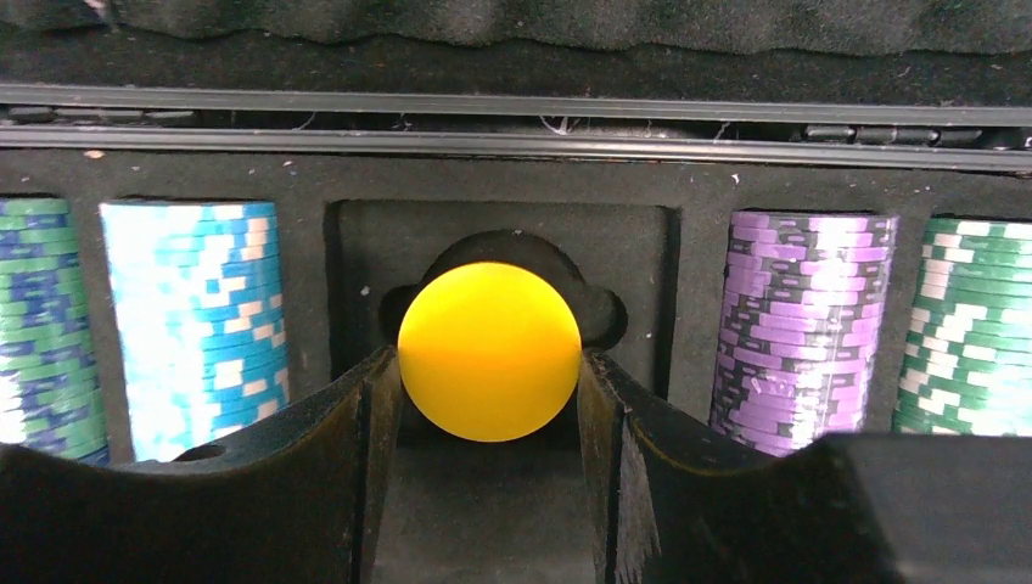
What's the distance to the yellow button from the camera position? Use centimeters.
13.3 cm.
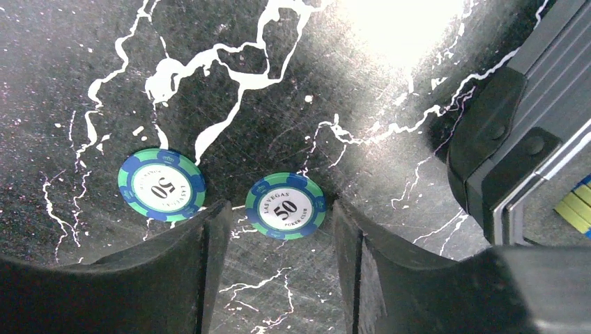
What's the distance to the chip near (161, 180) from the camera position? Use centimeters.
14.0 cm.
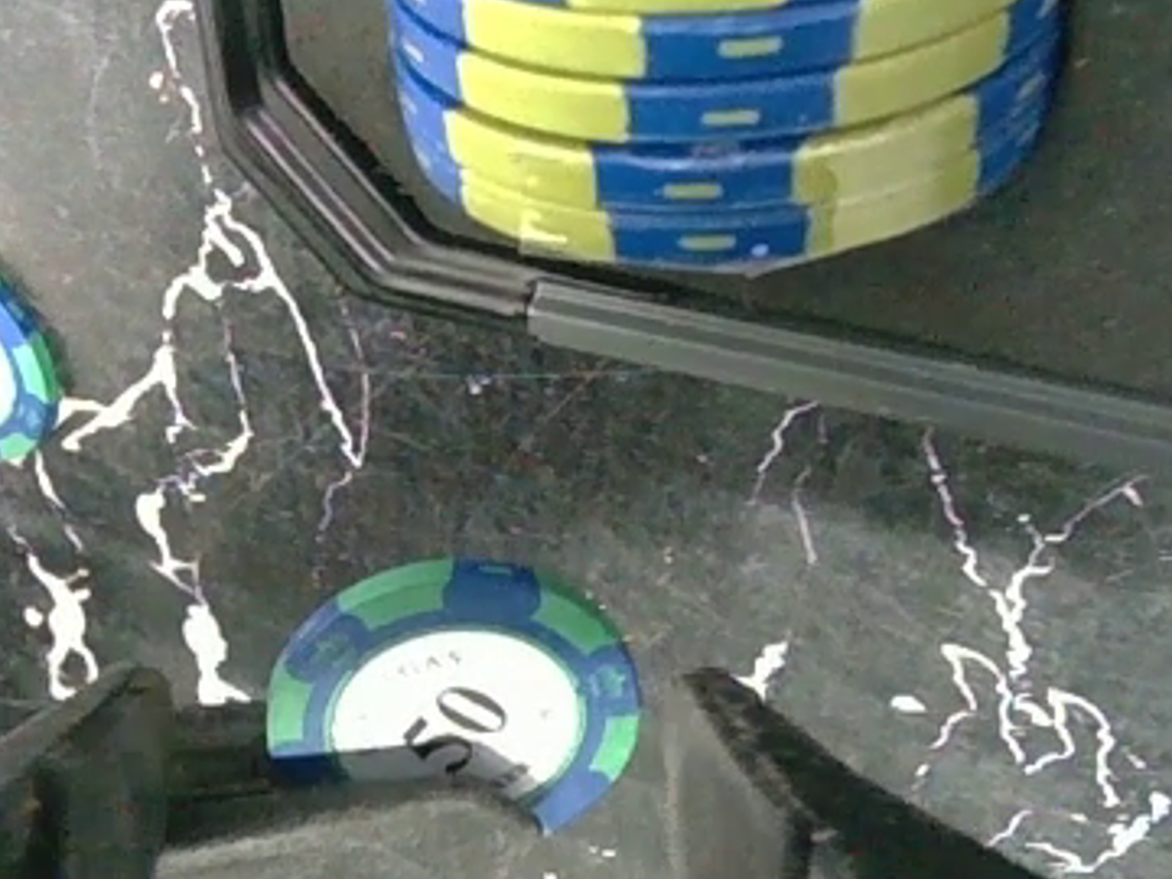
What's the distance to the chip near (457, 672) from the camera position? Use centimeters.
14.6 cm.
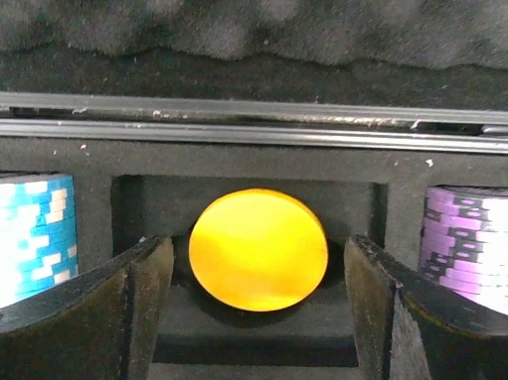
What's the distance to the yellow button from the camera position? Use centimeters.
14.6 cm.
